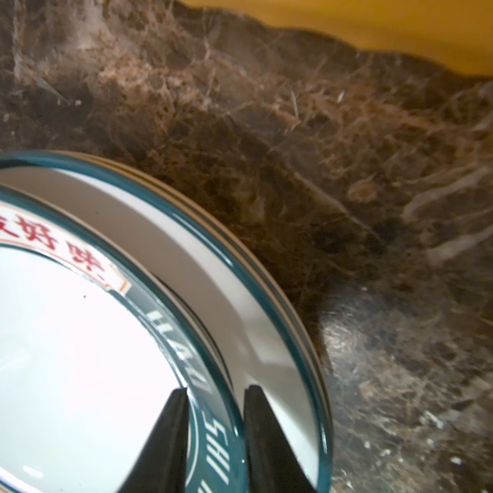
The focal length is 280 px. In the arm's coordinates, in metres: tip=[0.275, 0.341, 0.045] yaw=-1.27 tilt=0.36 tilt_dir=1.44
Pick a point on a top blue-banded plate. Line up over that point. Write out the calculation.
Top blue-banded plate: pixel (45, 346)
Spot straight below the gripper: (236, 344)
Gap right in the image ≈ -0.082 m
Gap up in the image ≈ -0.003 m
Image right, in the arm's axes = (cos(yaw), sin(yaw)) = (cos(-1.27), sin(-1.27)) = (0.296, -0.955)
Image up, in the arm's axes = (-sin(yaw), cos(yaw)) = (0.955, 0.296)
Move = gap right × image right + gap up × image up = -0.082 × (0.296, -0.955) + (-0.003) × (0.955, 0.296) = (-0.027, 0.077) m
Target = tip + move = (0.275, 0.341) + (-0.027, 0.077) = (0.248, 0.418) m
Distance to move = √((-0.027)² + 0.077²) = 0.082 m
Already lined up (within 0.02 m)? 0.082 ≥ 0.02, so no
